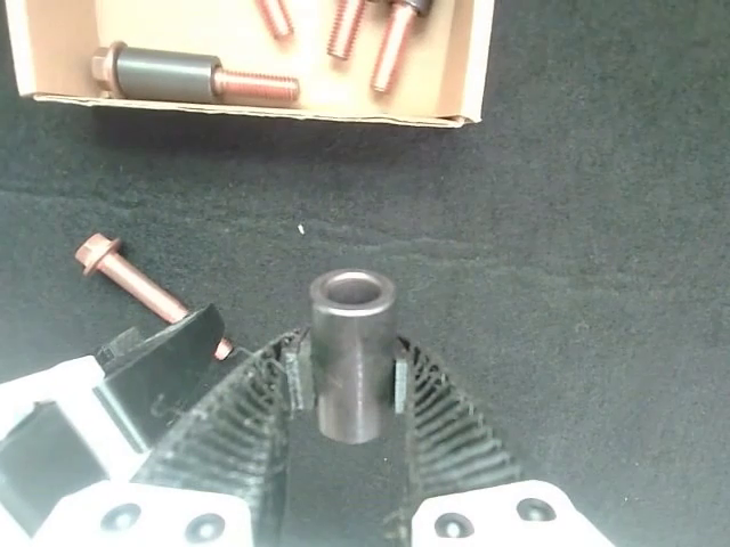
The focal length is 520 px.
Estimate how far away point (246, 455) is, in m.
0.090
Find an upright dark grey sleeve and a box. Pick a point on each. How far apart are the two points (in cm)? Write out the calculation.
Upright dark grey sleeve: pixel (351, 335), depth ≈ 11.1 cm
Box: pixel (184, 23), depth ≈ 19.2 cm
Gap across the image ≈ 12.2 cm
Depth gap = 19.2 − 11.1 = 8.1 cm
Total distance = √(gap across the image² + depth gap²) = √(12.2² + 8.1²) = 14.6 cm
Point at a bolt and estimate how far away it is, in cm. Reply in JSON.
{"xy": [143, 286], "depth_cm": 22.0}
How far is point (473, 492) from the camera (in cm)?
8.1
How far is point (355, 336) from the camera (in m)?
0.112
